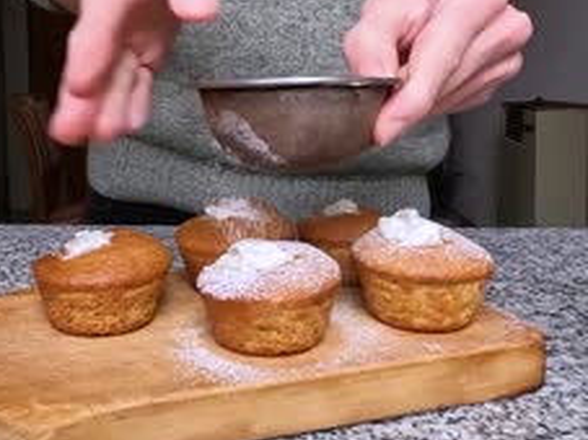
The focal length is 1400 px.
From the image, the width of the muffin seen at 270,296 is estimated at 7.3 centimeters.
